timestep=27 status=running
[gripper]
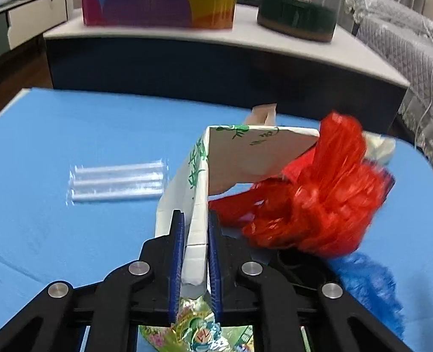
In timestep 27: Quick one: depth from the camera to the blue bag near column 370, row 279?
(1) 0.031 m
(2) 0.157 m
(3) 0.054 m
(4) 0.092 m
2
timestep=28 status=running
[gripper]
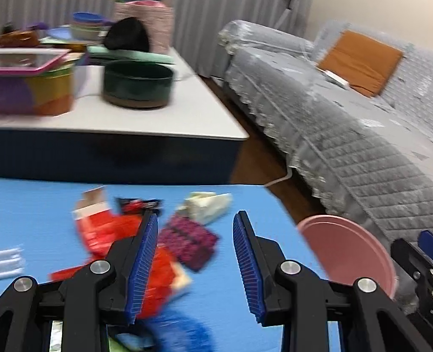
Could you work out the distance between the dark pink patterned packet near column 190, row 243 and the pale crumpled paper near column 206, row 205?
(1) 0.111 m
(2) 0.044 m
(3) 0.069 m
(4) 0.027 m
3
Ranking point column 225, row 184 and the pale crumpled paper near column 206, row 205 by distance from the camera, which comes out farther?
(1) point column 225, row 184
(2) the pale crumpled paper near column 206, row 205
1
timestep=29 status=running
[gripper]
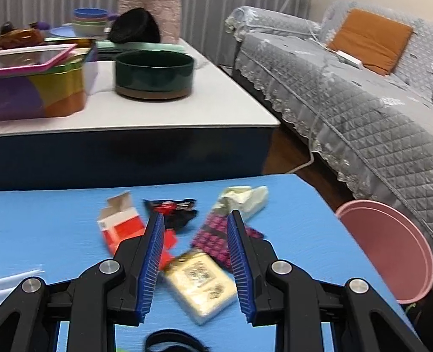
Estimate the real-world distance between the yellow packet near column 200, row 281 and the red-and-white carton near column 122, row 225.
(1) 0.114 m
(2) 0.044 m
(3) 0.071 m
1
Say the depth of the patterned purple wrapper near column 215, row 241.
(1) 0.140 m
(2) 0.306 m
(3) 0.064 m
2
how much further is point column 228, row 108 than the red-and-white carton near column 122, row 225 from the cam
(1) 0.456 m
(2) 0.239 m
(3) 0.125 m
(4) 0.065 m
3
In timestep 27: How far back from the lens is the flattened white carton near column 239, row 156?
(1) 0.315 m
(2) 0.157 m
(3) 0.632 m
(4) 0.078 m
2
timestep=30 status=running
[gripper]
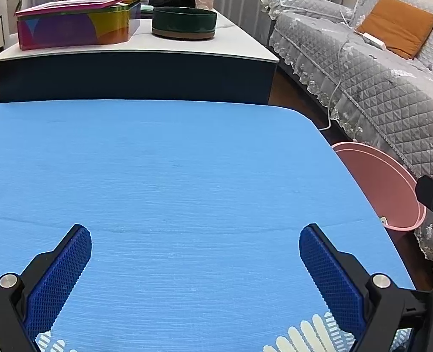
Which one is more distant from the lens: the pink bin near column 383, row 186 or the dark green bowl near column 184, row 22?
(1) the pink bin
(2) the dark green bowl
1
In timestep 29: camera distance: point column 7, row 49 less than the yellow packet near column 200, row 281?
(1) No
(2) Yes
1
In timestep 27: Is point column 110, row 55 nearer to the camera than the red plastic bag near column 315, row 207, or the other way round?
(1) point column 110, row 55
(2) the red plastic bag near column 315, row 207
2
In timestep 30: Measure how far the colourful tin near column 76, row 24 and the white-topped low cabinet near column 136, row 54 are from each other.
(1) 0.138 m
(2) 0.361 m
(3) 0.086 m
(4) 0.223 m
1
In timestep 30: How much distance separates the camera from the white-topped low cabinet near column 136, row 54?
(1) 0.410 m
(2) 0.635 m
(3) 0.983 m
1
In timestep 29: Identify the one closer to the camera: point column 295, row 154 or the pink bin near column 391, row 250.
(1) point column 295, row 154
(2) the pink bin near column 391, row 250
2
